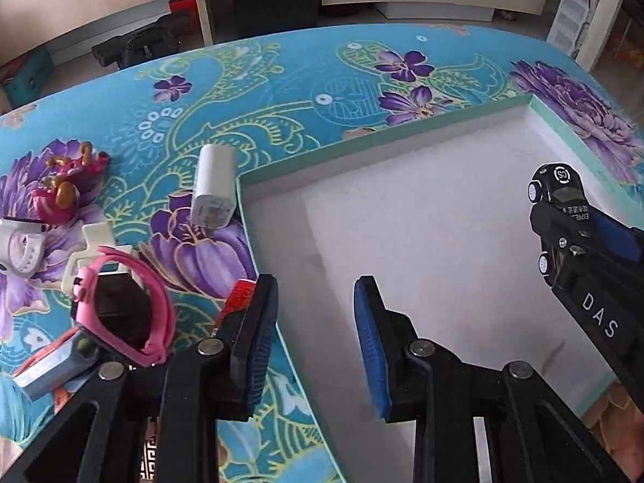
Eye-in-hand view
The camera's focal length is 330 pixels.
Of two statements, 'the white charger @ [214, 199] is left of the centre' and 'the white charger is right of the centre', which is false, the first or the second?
the second

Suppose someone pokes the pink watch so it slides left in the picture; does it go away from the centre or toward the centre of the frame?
away from the centre

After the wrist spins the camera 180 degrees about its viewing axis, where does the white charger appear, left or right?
right

